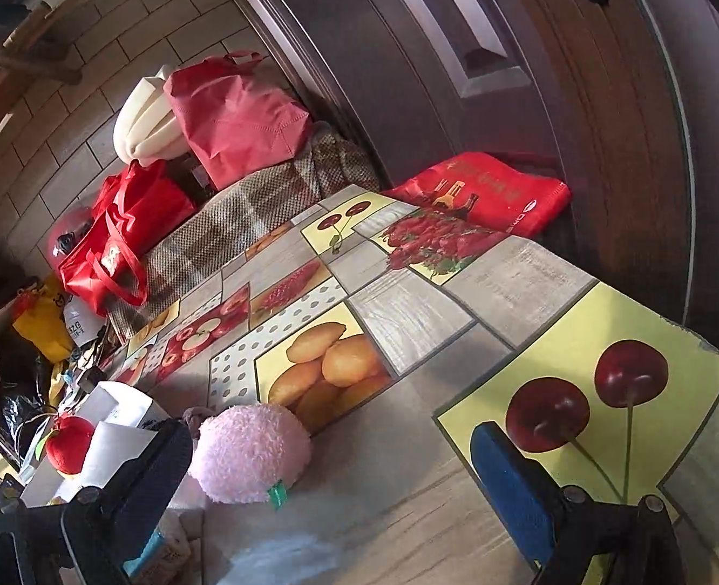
Comparing the spot at (321,85) with the spot at (239,428), the nearer to the camera is the spot at (239,428).
The distance from the camera to the spot at (309,124) is 0.59m.
Between the spot at (459,183) and the spot at (557,99), the one that comes first in depth is the spot at (557,99).
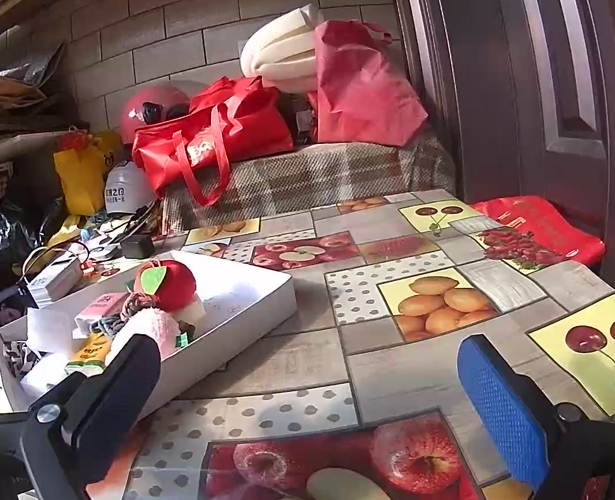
Comparing the spot at (422,180) with the spot at (264,16), the nearer to the camera is the spot at (422,180).
The distance from the camera to the spot at (151,83) is 1.06m.
Between the spot at (511,208) and the spot at (483,476), the one that comes first in depth is the spot at (483,476).
